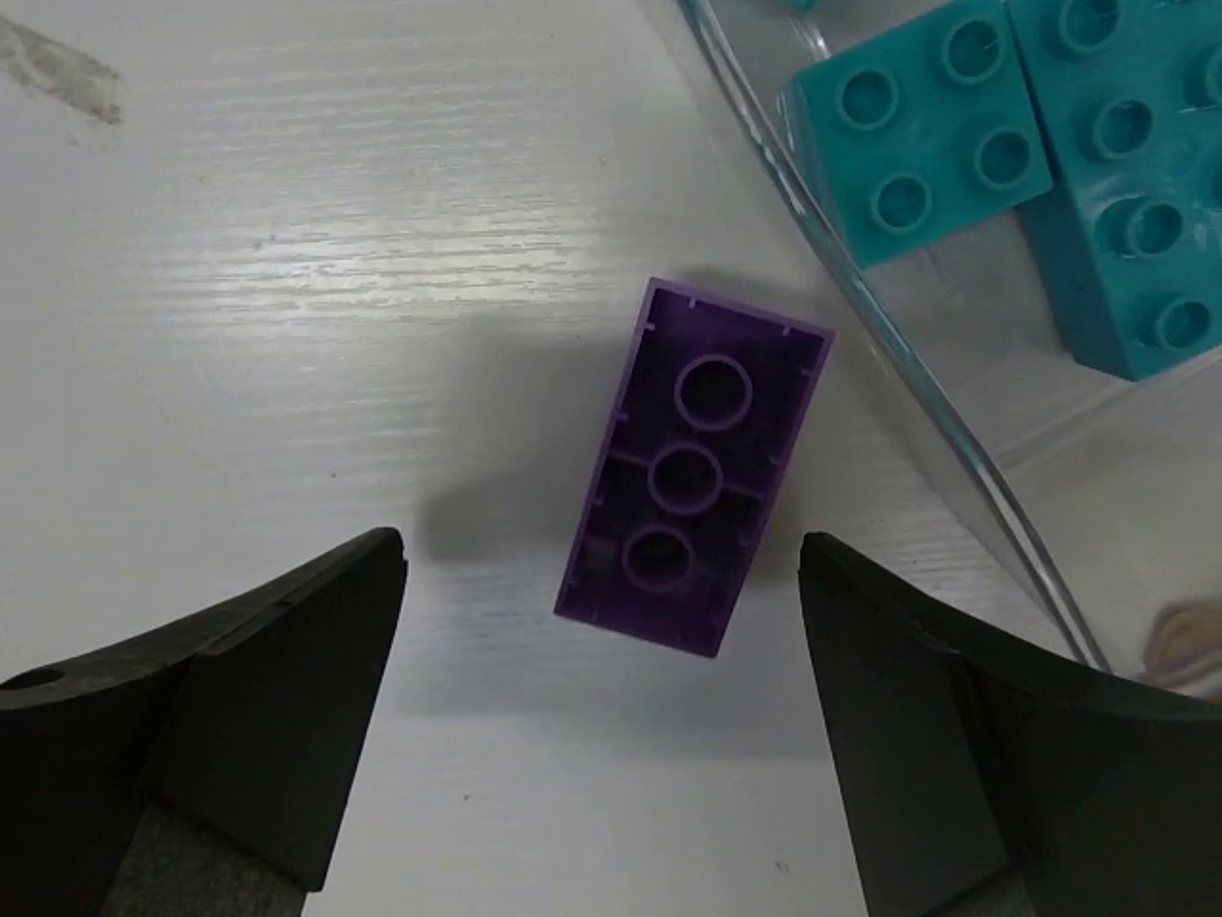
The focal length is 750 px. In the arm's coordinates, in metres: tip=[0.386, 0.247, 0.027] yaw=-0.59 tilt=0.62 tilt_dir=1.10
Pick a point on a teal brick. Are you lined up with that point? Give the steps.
Teal brick: at (913, 134)
Where the gripper would land if lowered vertically: (598, 549)
Offset right in the image: about 0.051 m
Offset up in the image: about 0.074 m
Image right, in the arm's axes = (cos(yaw), sin(yaw)) = (cos(-0.59), sin(-0.59)) = (0.831, -0.556)
Image up, in the arm's axes = (-sin(yaw), cos(yaw)) = (0.556, 0.831)
Move = offset right * image right + offset up * image up = 0.051 * (0.831, -0.556) + 0.074 * (0.556, 0.831) = (0.084, 0.033) m
Target = tip + move = (0.386, 0.247) + (0.084, 0.033) = (0.470, 0.280) m
Length of the move = sqrt(0.084^2 + 0.033^2) = 0.090 m
Lined up (within 0.02 m)? 0.090 >= 0.02, so no
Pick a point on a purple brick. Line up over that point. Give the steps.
Purple brick: at (722, 373)
Where the gripper would land if lowered vertically: (598, 549)
Offset right in the image: about 0.023 m
Offset up in the image: about 0.036 m
Image right, in the arm's axes = (cos(yaw), sin(yaw)) = (cos(-0.59), sin(-0.59)) = (0.831, -0.556)
Image up, in the arm's axes = (-sin(yaw), cos(yaw)) = (0.556, 0.831)
Move = offset right * image right + offset up * image up = 0.023 * (0.831, -0.556) + 0.036 * (0.556, 0.831) = (0.039, 0.017) m
Target = tip + move = (0.386, 0.247) + (0.039, 0.017) = (0.425, 0.264) m
Length of the move = sqrt(0.039^2 + 0.017^2) = 0.043 m
Lined up already (within 0.02 m)? 0.043 >= 0.02, so no
